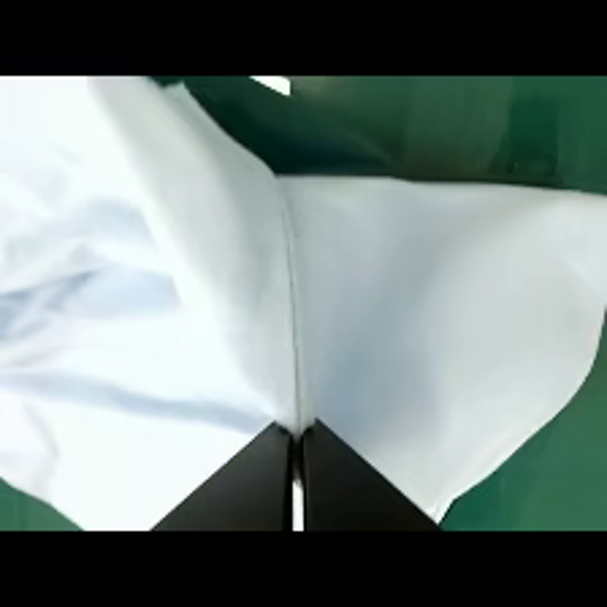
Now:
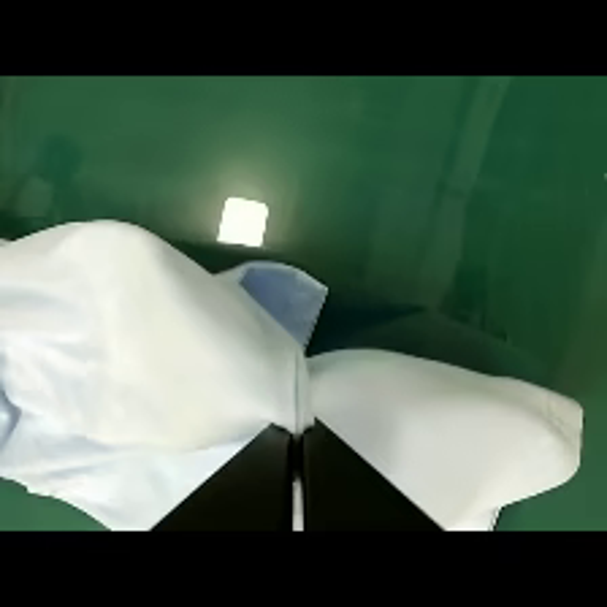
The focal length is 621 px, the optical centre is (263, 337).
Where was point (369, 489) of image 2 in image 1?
on the gripper
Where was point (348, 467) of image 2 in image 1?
on the gripper
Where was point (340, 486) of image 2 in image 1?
on the gripper
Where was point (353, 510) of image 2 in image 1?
on the gripper
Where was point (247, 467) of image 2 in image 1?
on the gripper
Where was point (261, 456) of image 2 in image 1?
on the gripper
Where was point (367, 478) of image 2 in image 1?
on the gripper
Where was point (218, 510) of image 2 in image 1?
on the gripper
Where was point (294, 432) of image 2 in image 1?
on the gripper
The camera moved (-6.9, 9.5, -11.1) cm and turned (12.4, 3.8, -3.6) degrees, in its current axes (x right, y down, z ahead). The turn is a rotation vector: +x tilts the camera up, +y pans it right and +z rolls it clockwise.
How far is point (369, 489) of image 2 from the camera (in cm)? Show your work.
In image 1: it moves with the camera, so can't triangulate
Estimated depth ~ 11.8 cm
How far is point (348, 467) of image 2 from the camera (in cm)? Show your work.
In image 1: it moves with the camera, so can't triangulate
Estimated depth ~ 12.9 cm
